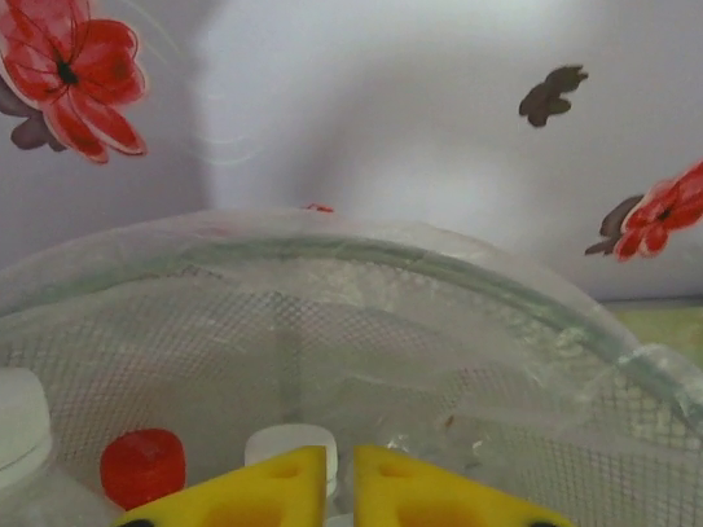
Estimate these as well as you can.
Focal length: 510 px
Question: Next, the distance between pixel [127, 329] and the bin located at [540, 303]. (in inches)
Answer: 4.8 in

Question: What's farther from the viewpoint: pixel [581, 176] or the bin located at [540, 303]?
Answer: pixel [581, 176]

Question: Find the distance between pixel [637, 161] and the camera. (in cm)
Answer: 35.4 cm

